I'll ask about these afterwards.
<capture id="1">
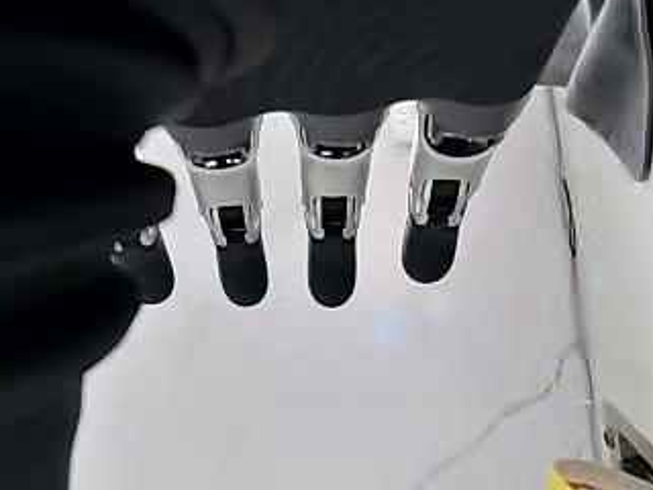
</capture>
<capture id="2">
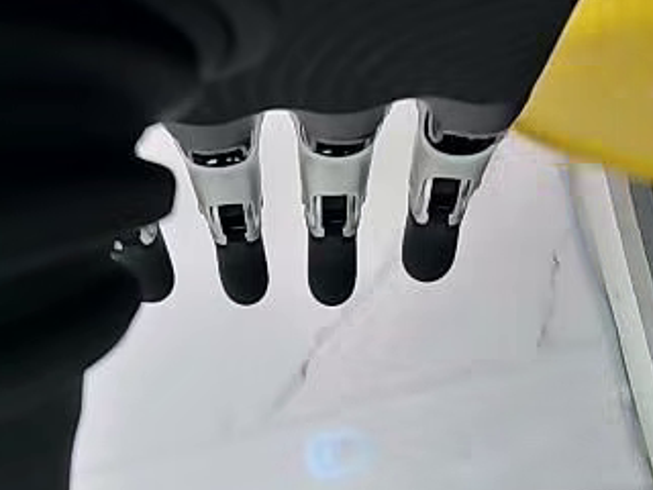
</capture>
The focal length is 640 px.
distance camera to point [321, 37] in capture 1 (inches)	3.0
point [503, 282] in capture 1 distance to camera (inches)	31.1
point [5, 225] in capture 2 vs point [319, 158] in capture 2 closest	point [5, 225] in capture 2
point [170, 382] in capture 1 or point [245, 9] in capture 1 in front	point [245, 9] in capture 1
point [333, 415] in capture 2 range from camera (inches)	23.9
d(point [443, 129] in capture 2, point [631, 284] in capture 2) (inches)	18.7
